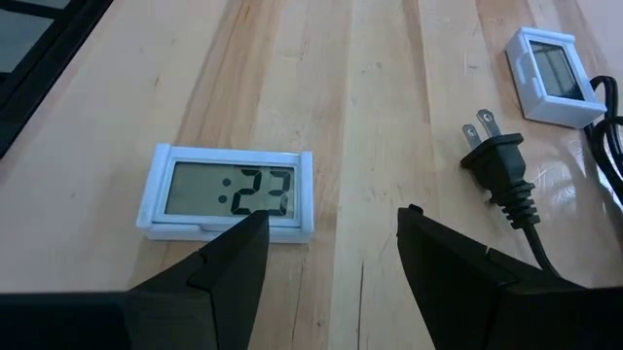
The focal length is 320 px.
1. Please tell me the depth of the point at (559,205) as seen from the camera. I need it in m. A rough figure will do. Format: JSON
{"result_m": 0.15}
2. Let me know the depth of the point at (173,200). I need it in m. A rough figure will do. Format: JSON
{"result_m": 0.12}
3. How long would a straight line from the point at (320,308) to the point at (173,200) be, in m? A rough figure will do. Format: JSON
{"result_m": 0.07}
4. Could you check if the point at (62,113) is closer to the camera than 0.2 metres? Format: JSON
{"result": true}
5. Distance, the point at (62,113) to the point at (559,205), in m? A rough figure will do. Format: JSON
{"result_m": 0.23}
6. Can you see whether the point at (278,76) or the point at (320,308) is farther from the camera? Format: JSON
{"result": "point at (278,76)"}
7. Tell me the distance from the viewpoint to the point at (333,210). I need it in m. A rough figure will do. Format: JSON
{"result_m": 0.14}
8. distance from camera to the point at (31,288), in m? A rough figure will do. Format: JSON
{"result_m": 0.11}
